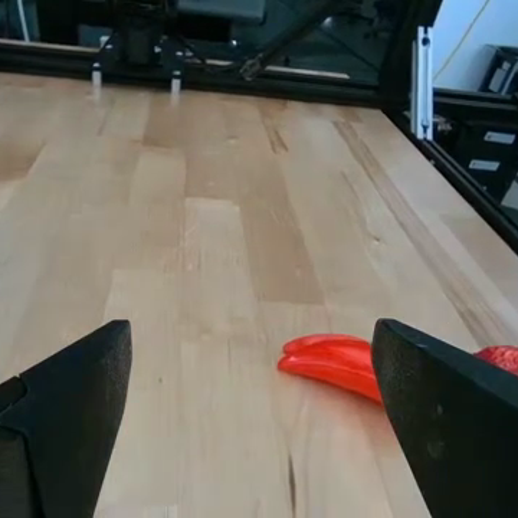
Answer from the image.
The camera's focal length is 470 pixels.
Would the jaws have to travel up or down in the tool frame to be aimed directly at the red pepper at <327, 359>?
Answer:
down
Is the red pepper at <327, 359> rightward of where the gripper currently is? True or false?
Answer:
true
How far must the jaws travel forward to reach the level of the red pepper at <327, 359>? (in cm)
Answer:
11.6 centimetres
